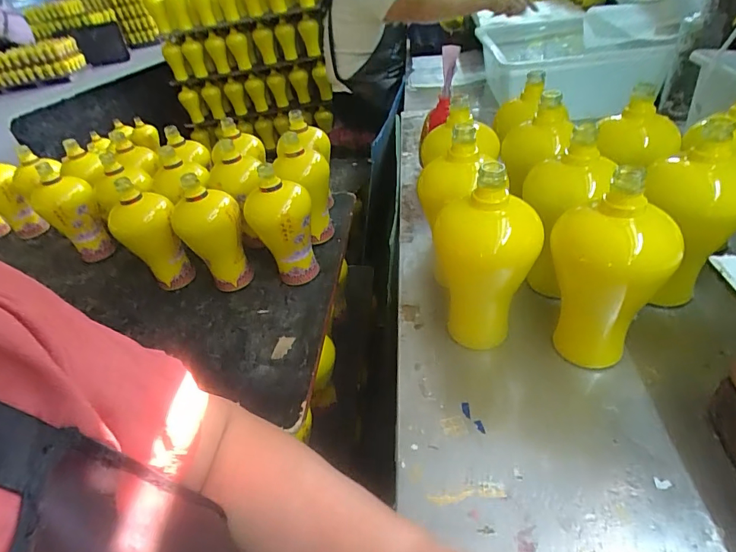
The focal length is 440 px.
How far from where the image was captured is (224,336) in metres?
0.698

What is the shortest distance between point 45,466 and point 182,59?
1941mm

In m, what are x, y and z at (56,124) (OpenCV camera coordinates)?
(-1.300, -0.632, 1.814)

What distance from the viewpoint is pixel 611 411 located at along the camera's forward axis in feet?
1.408

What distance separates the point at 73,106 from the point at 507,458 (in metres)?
2.180

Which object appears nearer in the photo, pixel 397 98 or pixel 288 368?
pixel 288 368

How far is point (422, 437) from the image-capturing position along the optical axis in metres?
0.427

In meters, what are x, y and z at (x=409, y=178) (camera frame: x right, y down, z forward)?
(0.080, -0.189, 0.844)

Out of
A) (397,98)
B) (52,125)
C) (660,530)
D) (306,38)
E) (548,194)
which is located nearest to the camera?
(660,530)

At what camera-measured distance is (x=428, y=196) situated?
0.522m

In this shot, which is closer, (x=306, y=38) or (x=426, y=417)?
(x=426, y=417)

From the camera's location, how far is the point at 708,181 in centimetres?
43.1

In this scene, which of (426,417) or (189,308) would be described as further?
(189,308)

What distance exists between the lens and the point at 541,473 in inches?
15.23

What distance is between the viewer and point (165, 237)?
72.3 centimetres

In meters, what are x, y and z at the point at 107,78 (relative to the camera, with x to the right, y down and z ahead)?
(-1.123, -0.852, 1.872)

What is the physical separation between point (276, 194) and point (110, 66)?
1701 mm

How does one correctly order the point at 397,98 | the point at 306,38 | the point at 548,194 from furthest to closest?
the point at 306,38
the point at 397,98
the point at 548,194

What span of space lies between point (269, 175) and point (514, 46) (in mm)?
760

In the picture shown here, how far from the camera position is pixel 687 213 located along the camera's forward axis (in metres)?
0.440

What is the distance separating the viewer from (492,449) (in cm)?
40.9

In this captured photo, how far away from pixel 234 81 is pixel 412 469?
1.784m

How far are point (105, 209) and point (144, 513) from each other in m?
0.774
